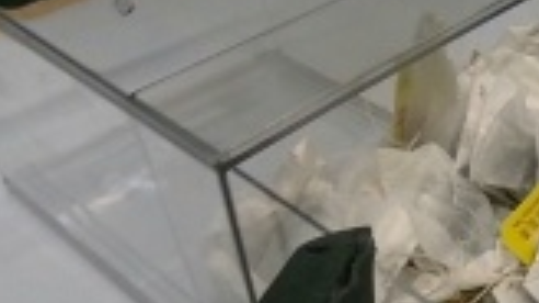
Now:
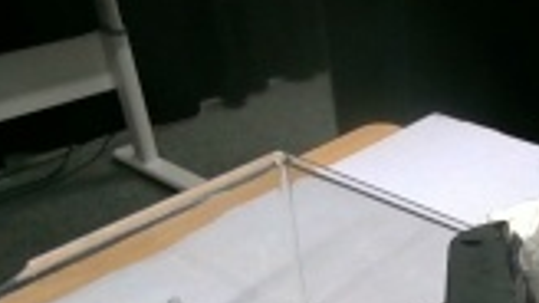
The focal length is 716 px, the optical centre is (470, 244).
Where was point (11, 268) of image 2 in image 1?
hidden
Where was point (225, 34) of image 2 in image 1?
out of view
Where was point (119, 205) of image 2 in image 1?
hidden
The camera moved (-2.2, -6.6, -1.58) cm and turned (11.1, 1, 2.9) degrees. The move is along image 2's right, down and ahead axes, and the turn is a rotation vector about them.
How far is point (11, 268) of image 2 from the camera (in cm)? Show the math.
Same point in image 1: hidden, so can't triangulate
Depth ≈ 158.8 cm
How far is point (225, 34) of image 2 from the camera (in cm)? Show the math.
Same point in image 1: out of view, so can't triangulate
Depth ≈ 228.5 cm
